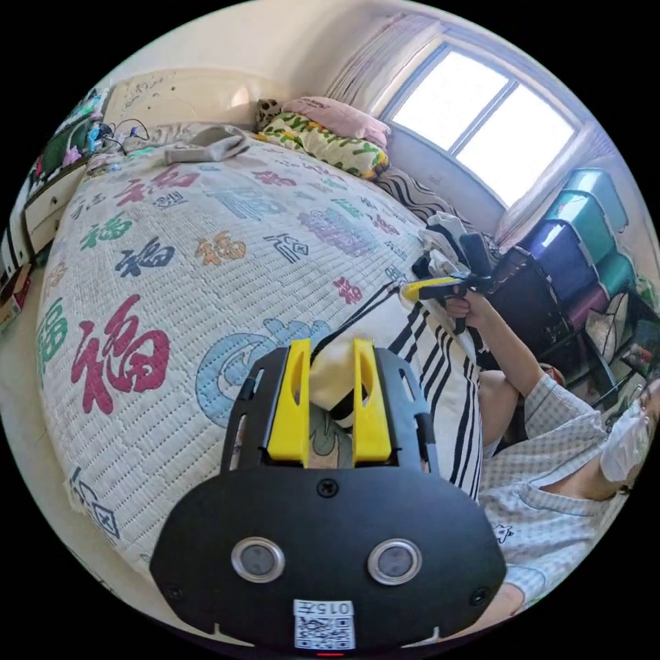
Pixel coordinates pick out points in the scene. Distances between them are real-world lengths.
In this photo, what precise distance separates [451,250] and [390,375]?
649 millimetres

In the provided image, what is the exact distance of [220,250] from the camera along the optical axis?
0.677 ft

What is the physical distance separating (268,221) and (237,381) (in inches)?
10.60

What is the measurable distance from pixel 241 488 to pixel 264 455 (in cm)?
1.7

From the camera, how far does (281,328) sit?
19.7 centimetres

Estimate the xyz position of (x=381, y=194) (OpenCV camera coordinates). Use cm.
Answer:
(26.5, -77.4, 87.2)

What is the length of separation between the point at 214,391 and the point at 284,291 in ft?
0.44

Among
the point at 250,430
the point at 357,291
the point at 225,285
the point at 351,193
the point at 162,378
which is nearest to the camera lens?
the point at 250,430

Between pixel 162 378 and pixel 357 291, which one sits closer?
pixel 162 378

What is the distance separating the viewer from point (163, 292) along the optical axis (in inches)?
5.94

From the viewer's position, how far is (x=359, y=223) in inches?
17.36

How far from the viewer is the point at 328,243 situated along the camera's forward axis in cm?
32.0

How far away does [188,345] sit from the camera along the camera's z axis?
14.3 cm

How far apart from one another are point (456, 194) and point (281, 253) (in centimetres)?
162.9

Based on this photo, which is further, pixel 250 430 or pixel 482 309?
pixel 482 309

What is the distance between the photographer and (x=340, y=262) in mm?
303

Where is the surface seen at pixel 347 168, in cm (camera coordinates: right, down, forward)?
(9.0, -102.8, 91.8)

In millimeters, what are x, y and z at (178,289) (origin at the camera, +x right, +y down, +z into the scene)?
(-163, -48, 161)

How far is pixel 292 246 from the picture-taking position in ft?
0.88

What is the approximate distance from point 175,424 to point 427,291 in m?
0.37

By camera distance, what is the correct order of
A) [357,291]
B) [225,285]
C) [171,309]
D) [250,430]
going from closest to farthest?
[250,430]
[171,309]
[225,285]
[357,291]

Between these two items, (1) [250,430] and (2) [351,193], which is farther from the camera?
(2) [351,193]

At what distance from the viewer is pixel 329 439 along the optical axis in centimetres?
15.7
